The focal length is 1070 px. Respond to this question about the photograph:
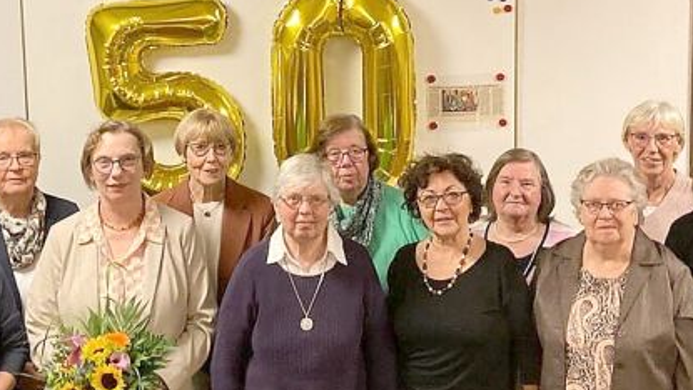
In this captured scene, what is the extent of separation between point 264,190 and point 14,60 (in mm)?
1056

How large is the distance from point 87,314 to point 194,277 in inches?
12.2

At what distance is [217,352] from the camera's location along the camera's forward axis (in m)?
2.78

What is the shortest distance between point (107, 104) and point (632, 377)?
2.21 meters

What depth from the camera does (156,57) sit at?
13.3 feet

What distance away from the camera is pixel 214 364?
9.15 feet

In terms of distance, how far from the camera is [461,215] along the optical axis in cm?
281

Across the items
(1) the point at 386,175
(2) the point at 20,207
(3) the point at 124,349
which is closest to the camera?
(3) the point at 124,349

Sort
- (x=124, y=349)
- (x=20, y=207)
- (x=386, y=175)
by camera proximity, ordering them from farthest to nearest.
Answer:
(x=386, y=175) → (x=20, y=207) → (x=124, y=349)

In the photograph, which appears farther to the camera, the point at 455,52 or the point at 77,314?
the point at 455,52

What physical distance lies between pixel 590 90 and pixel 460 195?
1.55 metres

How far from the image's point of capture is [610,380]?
2.72m

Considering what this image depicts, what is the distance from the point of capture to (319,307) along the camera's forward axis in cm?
274

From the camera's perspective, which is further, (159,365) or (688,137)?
(688,137)

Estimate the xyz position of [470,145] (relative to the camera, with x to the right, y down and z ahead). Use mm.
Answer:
(471, -186, 4125)

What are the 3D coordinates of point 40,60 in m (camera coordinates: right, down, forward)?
(-1.15, -0.50, 4.02)

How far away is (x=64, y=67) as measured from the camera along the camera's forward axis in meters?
4.03

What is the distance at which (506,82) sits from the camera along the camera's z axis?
13.5 feet

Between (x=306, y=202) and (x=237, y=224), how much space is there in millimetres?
556

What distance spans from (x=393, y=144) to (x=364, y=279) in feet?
4.12

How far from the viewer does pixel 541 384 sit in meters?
2.81

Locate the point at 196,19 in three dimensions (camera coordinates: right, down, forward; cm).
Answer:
(-55, -64, 396)
